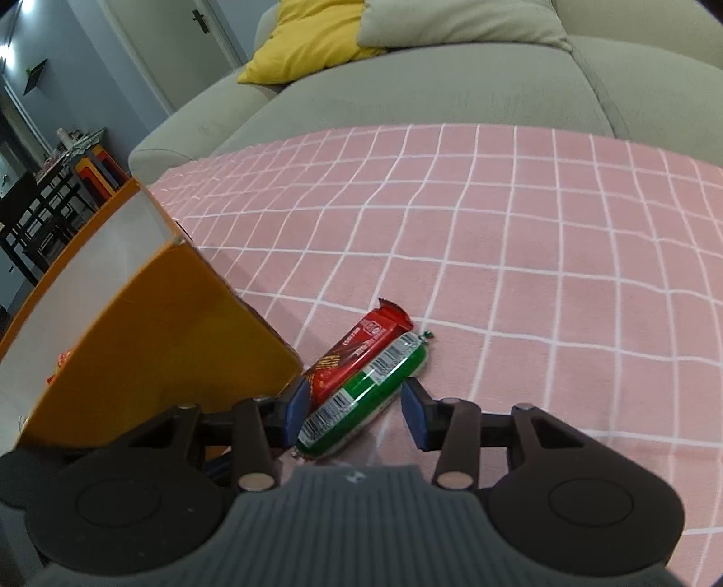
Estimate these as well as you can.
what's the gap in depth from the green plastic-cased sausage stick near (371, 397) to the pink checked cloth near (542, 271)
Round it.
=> Roughly 3 centimetres
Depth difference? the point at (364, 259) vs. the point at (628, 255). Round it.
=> Roughly 7 centimetres
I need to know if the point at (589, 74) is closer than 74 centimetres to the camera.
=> Yes
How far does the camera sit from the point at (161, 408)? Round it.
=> Roughly 14 centimetres
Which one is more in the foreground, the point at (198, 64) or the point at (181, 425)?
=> The point at (181, 425)
